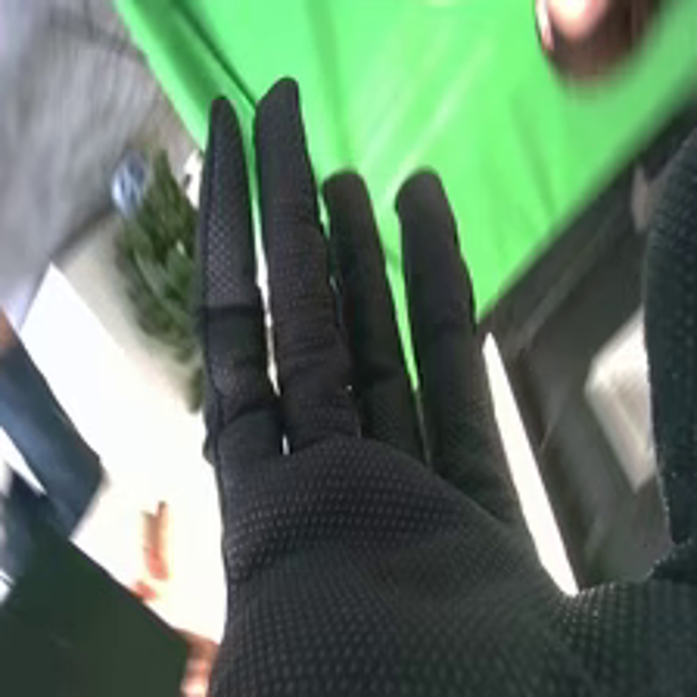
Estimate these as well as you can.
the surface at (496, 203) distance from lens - 1.20 metres
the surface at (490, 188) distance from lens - 1.19 metres
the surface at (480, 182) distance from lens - 1.18 metres
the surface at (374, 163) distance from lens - 1.21 metres
